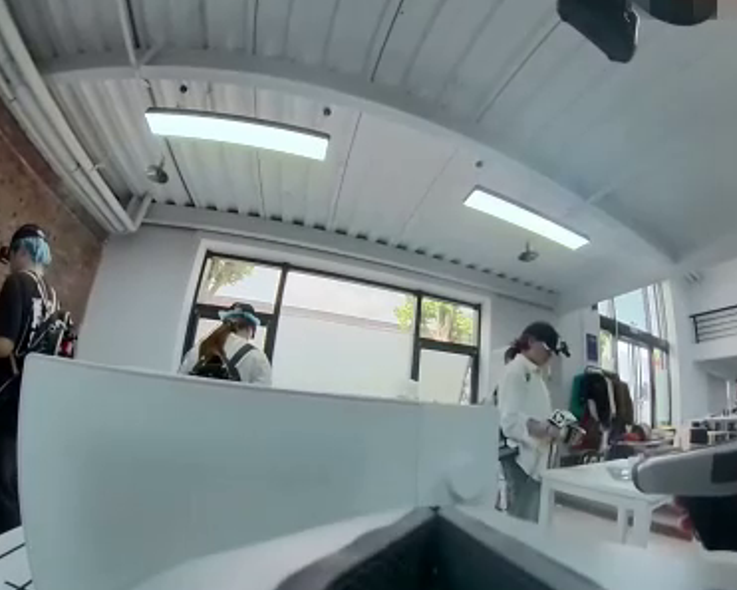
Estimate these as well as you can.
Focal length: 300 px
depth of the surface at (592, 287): 339.8 cm
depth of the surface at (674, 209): 189.3 cm
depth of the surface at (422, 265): 356.9 cm
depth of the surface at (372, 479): 23.1 cm
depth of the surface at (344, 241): 341.6 cm
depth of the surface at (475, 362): 371.5 cm
